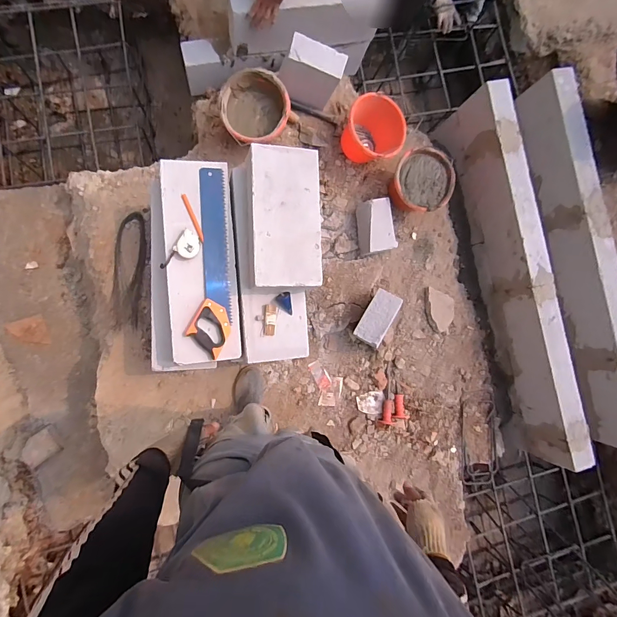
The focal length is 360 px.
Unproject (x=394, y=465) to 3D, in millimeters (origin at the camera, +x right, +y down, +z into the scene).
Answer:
(343, 638, 1502)

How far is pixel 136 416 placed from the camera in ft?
4.02

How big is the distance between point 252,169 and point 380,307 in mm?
660

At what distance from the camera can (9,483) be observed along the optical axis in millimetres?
1283

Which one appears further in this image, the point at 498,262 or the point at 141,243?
the point at 498,262

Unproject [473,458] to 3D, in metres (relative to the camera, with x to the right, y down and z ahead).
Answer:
(0.685, 0.632, 1.581)

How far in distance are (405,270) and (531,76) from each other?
4.431 feet

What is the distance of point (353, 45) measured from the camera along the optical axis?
153.8cm

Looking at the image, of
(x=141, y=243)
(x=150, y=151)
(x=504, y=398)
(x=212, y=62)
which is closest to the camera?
(x=141, y=243)

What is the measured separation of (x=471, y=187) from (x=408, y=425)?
104.9 centimetres

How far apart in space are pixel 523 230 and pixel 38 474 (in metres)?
2.11

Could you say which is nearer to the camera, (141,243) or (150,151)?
(141,243)

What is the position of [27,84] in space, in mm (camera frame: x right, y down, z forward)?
(-1639, -1303, 1978)

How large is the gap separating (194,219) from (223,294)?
0.760 ft

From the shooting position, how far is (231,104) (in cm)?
127.0

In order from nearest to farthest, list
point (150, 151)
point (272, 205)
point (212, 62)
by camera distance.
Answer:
point (272, 205) → point (212, 62) → point (150, 151)

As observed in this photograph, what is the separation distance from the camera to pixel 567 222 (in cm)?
155.9

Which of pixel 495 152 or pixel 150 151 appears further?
pixel 150 151

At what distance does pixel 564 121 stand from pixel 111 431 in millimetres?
2060

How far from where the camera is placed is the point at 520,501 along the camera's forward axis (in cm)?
238.1

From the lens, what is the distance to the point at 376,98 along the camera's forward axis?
131.9 centimetres

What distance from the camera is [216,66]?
1426mm

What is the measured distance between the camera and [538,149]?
161.0cm
